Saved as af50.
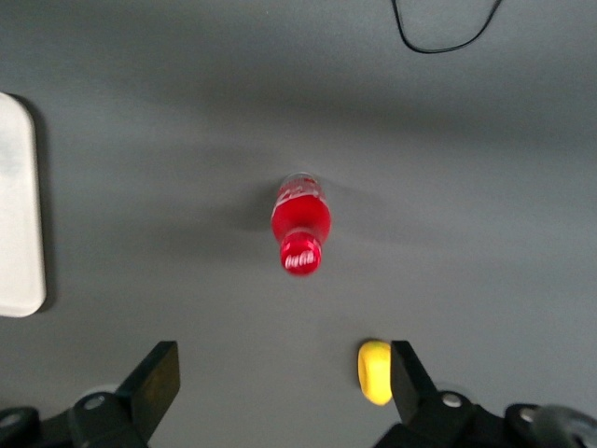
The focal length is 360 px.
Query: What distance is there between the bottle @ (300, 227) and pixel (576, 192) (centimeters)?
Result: 35.8
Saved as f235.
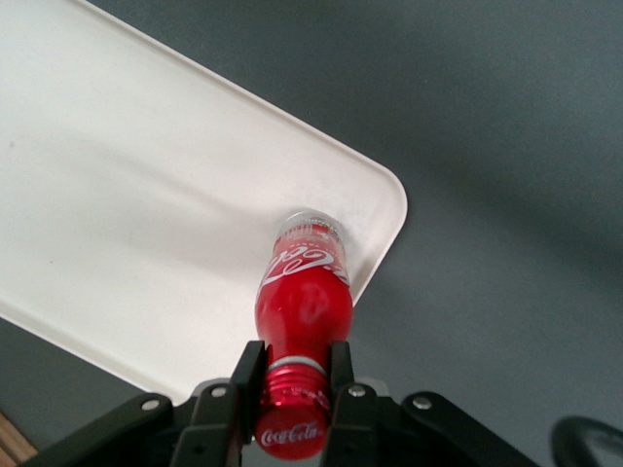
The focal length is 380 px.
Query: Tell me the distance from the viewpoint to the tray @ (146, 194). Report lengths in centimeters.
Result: 30.4
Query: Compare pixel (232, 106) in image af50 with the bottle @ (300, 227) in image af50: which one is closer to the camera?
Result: bottle @ (300, 227) in image af50
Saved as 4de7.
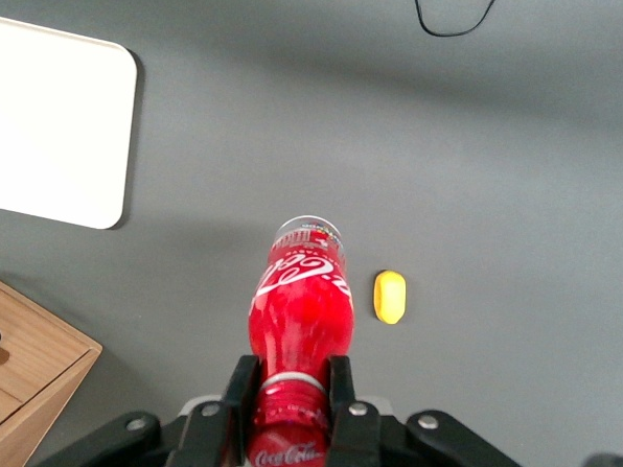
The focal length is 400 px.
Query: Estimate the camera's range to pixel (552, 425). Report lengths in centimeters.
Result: 68.4
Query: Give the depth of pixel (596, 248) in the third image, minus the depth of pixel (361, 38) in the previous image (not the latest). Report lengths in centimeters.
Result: 33.8
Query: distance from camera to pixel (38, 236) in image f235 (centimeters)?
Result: 31.4
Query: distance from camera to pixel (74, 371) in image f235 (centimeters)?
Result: 33.7
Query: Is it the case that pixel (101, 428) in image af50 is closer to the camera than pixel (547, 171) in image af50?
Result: yes
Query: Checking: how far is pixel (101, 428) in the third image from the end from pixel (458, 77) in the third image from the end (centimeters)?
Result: 41.4
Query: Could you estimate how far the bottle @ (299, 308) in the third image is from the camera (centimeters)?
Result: 16.2
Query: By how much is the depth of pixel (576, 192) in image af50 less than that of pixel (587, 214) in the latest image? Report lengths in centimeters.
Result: 18.9
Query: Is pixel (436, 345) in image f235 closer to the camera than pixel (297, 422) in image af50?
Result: yes
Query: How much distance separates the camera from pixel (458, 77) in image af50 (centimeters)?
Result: 37.6
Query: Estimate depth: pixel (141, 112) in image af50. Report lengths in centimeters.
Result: 38.2
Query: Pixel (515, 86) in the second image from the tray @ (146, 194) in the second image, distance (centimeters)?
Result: 30.0
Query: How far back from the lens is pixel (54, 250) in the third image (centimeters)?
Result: 62.6
